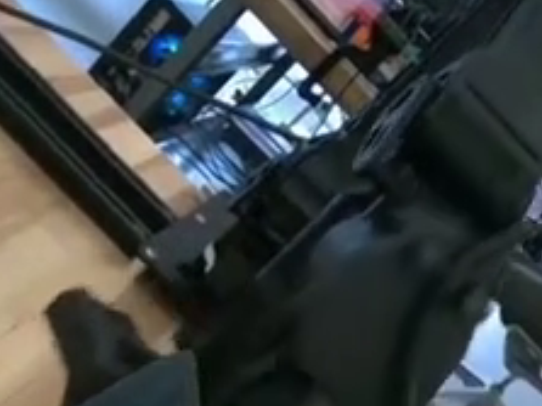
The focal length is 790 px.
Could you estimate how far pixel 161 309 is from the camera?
606mm

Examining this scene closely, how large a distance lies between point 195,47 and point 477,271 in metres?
1.784

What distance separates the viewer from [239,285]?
2.003 feet

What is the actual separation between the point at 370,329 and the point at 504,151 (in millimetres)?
115

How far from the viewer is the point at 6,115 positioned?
0.636 m

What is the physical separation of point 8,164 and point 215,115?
86.20 inches

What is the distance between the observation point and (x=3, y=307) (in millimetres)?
491

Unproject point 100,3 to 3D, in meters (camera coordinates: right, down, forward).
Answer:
(-0.714, -0.843, 3.448)

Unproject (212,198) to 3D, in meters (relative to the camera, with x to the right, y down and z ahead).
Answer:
(-0.054, -0.004, 0.753)

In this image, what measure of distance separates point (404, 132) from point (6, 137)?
0.384 meters

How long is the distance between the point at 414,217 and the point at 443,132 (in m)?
0.043

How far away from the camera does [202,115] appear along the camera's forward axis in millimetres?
2740

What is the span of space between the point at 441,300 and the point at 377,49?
5.509ft

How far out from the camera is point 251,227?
0.608 metres

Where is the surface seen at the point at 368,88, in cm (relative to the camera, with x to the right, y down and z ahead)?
(21.9, -25.3, 175.9)

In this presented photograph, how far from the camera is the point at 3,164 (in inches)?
23.63

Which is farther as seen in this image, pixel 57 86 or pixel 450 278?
pixel 57 86

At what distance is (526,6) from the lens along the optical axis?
38.4 centimetres

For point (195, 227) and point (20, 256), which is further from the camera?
point (195, 227)

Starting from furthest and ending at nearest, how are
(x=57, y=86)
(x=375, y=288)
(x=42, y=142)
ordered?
(x=57, y=86), (x=42, y=142), (x=375, y=288)

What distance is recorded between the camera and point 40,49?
2.520 feet

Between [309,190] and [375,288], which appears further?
[309,190]

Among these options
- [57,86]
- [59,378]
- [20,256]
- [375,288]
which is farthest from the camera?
[57,86]
